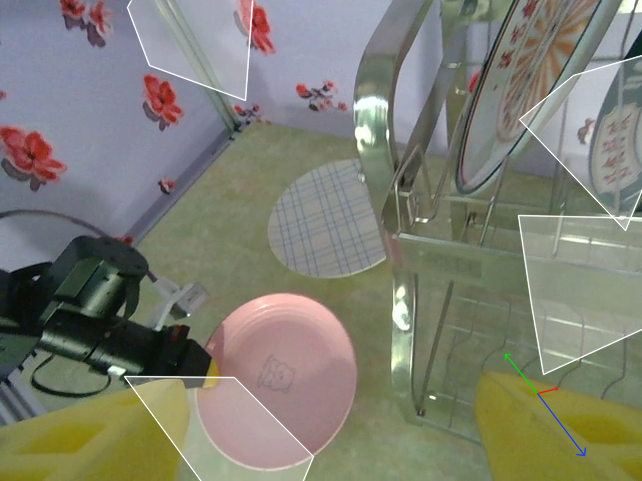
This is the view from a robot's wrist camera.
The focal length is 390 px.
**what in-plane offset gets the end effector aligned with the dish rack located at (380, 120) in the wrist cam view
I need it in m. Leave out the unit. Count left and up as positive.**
(-0.026, 0.045)

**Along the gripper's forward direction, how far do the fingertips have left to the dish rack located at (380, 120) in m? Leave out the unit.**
0.132

